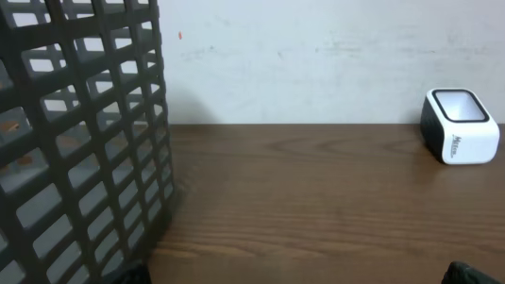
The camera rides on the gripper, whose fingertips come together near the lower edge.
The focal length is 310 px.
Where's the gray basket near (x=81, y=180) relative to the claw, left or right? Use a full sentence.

Horizontally, the gray basket is offset from the gripper to the left.

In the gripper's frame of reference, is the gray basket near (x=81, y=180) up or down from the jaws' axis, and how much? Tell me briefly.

Shift 21 mm down.

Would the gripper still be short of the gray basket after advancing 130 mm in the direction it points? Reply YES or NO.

NO

